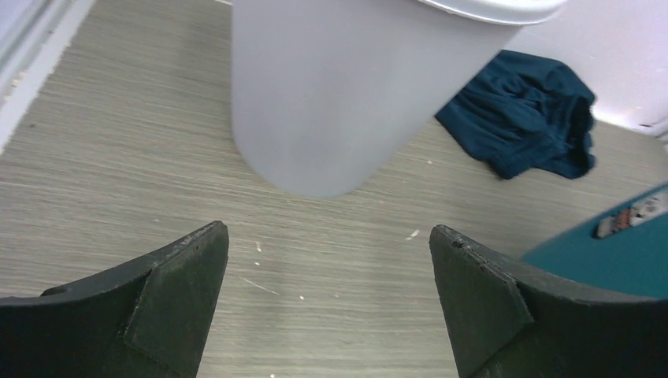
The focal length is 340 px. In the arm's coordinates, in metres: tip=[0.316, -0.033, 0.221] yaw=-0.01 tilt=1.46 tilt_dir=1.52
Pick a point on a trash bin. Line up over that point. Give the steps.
Trash bin: pixel (351, 67)
Going straight down, the gripper lands at: (258, 325)
Offset right in the image: about 0.013 m
Offset up in the image: about 0.113 m
Image right, in the arm's axes = (cos(yaw), sin(yaw)) = (cos(-0.01), sin(-0.01)) = (1.000, -0.010)
Image up, in the arm's axes = (-sin(yaw), cos(yaw)) = (0.010, 1.000)
Move = offset right * image right + offset up * image up = 0.013 * (1.000, -0.010) + 0.113 * (0.010, 1.000) = (0.014, 0.113) m
New position = tip + move = (0.316, -0.033) + (0.014, 0.113) = (0.330, 0.080) m
Length of the move = sqrt(0.014^2 + 0.113^2) = 0.114 m
Lined up already (within 0.02 m)? 0.114 >= 0.02, so no
